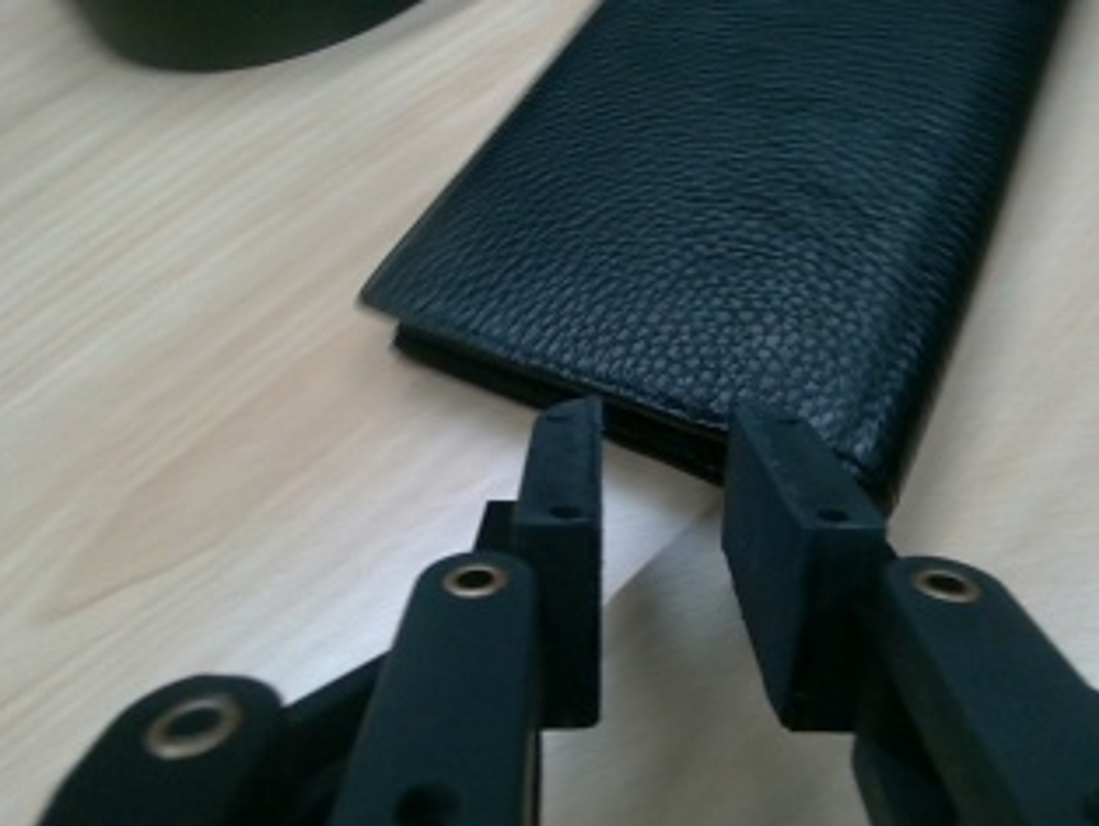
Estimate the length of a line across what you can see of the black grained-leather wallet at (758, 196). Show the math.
Actual size ~ 9.8 cm
Edges: (513, 116), (975, 268)
Size in pixels = sqrt((975 - 513)**2 + (268 - 116)**2) = 486 px
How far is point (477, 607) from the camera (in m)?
0.07
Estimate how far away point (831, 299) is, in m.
0.13
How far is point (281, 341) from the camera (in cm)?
15.7
